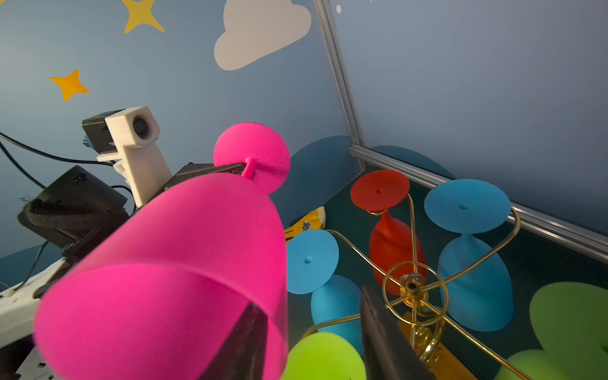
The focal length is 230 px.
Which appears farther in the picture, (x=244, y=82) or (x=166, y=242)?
(x=244, y=82)

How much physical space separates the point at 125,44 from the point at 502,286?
789 mm

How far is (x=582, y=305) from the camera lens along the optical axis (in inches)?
6.52

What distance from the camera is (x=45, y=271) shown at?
12.46 inches

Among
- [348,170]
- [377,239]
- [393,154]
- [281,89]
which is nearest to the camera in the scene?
[377,239]

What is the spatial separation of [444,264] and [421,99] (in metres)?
0.421

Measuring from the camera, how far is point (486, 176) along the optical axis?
0.539 metres

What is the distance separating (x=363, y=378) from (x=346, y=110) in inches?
30.24

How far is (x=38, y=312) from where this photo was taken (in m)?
0.083

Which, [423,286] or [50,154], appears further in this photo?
[50,154]

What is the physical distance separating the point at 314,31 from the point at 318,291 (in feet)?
2.265

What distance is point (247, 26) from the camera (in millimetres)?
596

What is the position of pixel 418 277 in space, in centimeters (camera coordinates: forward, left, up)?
(22.9, -11.2, -7.9)

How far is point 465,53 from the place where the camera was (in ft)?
1.387

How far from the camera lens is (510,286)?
279 millimetres

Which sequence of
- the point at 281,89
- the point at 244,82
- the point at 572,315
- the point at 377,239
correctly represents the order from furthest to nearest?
the point at 281,89
the point at 244,82
the point at 377,239
the point at 572,315

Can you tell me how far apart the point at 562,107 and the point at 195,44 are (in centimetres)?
75.9

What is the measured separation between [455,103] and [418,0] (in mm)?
219

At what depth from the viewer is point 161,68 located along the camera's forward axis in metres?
0.548

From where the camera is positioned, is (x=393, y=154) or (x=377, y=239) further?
(x=393, y=154)

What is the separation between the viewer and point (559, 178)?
42.0 cm

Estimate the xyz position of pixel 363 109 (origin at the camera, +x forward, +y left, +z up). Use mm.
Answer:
(781, -208, 266)

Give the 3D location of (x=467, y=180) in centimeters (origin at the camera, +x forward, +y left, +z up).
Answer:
(26.6, -19.2, 1.1)
